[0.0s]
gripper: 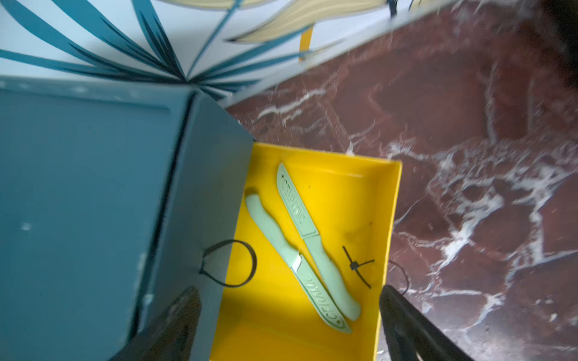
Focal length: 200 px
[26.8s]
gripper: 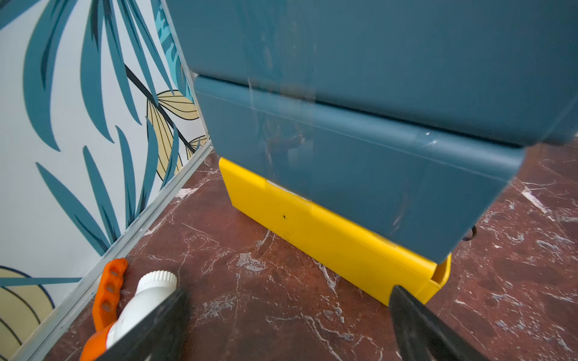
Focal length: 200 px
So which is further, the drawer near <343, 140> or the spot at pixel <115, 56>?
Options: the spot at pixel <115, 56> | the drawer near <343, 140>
the spot at pixel <115, 56>
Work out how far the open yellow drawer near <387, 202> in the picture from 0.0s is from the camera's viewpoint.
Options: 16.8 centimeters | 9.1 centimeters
16.8 centimeters
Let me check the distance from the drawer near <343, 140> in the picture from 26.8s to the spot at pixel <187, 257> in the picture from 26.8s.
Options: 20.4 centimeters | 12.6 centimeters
20.4 centimeters
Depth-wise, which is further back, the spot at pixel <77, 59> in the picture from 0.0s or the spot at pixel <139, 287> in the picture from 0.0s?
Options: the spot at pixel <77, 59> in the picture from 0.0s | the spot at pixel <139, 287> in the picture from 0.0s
the spot at pixel <77, 59> in the picture from 0.0s
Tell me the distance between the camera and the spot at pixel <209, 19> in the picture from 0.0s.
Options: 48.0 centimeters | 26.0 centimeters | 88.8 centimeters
26.0 centimeters
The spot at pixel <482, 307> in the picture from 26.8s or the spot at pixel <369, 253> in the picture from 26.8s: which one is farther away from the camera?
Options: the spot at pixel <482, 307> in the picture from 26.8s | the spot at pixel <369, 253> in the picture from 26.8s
the spot at pixel <482, 307> in the picture from 26.8s
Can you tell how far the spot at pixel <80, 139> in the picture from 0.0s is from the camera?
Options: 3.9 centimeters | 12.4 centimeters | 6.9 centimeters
12.4 centimeters
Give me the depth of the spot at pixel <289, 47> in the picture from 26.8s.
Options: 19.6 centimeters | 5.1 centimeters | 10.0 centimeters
10.0 centimeters
